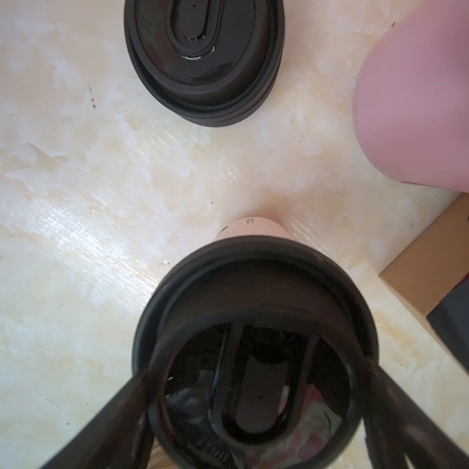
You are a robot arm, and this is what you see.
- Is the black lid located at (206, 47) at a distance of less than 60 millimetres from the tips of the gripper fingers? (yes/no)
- No.
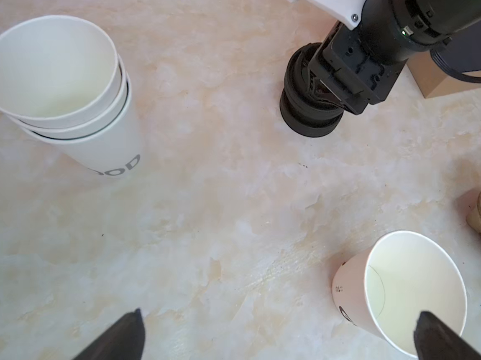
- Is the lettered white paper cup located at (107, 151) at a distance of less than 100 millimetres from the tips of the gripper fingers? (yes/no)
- No.
